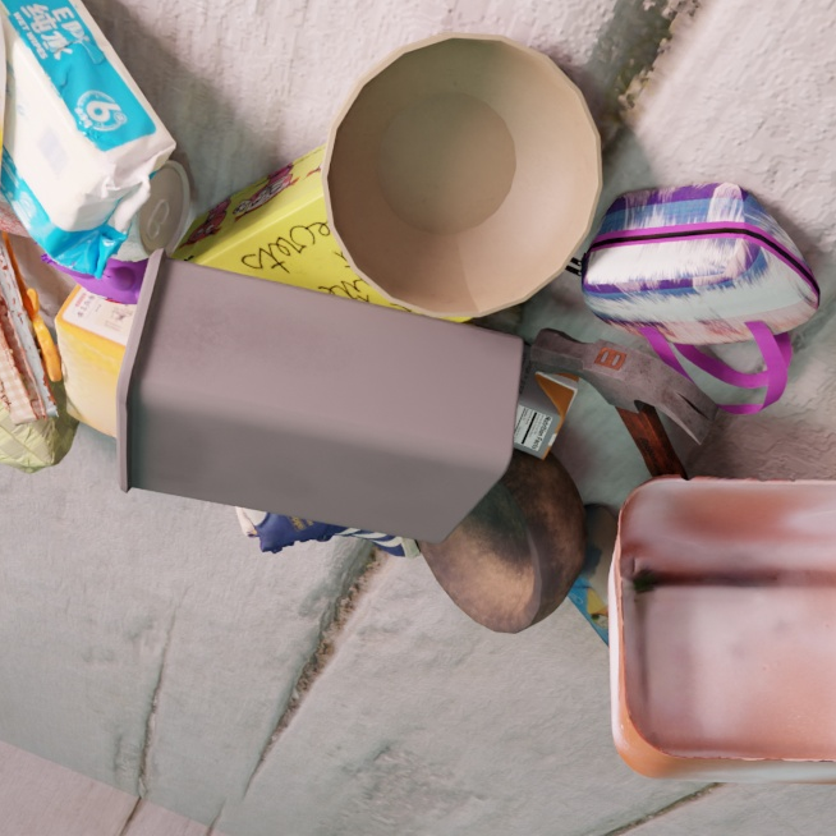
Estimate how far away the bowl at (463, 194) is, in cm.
63.9
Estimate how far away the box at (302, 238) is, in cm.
76.4
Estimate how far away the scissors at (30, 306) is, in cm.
93.4
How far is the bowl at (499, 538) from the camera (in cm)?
90.8
